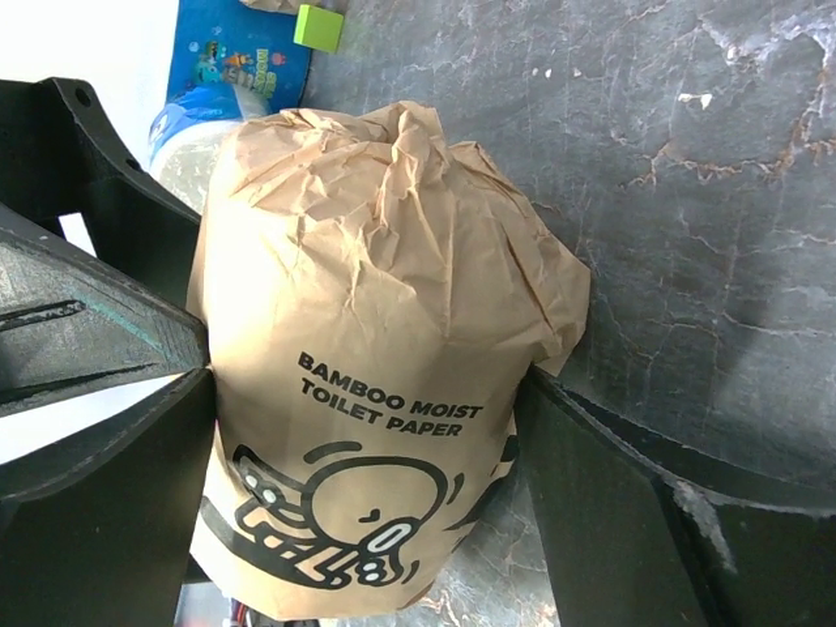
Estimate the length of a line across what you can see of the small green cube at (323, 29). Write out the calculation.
True size ≈ 2.9 cm
Endpoints: (297, 23), (340, 33)
Size in pixels = √((340 − 297)² + (33 − 23)²) = 44 px
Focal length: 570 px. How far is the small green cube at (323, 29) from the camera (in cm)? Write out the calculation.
Distance from the camera = focal length × true size ÷ size in pixels = 570 × 2.9 ÷ 44 = 37.6 cm
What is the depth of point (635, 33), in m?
0.147
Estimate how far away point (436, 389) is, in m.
0.121
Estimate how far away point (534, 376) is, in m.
0.134
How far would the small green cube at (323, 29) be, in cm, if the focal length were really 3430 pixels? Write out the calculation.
Distance from the camera = focal length × true size ÷ size in pixels = 3430 × 2.9 ÷ 44 = 226.1 cm
